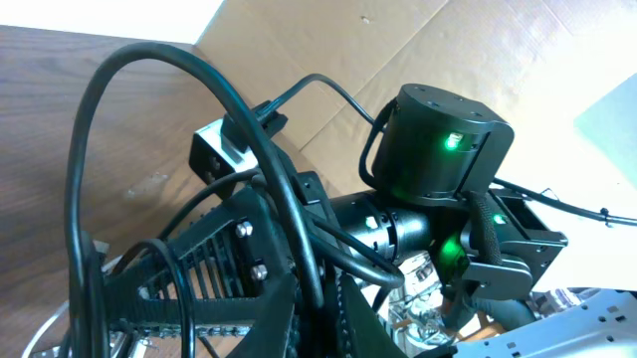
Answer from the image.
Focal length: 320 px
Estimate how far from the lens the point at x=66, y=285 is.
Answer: 0.305 m
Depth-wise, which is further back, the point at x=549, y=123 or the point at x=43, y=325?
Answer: The point at x=549, y=123
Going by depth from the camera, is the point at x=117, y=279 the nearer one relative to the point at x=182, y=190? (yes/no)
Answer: Yes
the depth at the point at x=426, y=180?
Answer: 0.186 m
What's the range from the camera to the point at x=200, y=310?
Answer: 0.131 m
